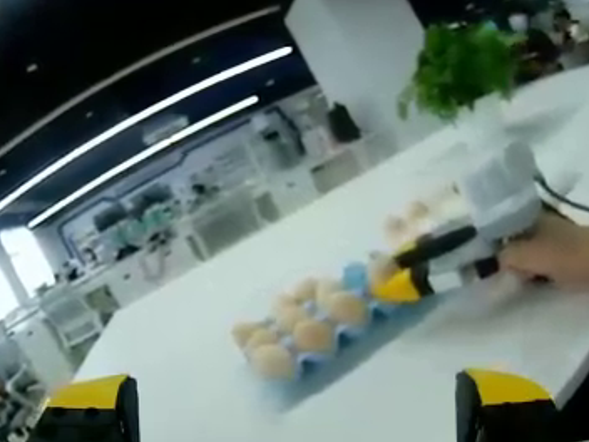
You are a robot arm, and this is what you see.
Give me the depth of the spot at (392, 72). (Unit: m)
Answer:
3.406 meters
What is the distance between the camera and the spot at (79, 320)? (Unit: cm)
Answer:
262.4 centimeters
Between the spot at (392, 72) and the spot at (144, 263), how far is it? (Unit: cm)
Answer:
302.1 centimeters
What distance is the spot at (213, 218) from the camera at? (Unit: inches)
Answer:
88.0 inches
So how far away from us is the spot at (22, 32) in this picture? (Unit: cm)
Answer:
200.2 centimeters
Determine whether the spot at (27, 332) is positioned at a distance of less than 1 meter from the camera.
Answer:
No
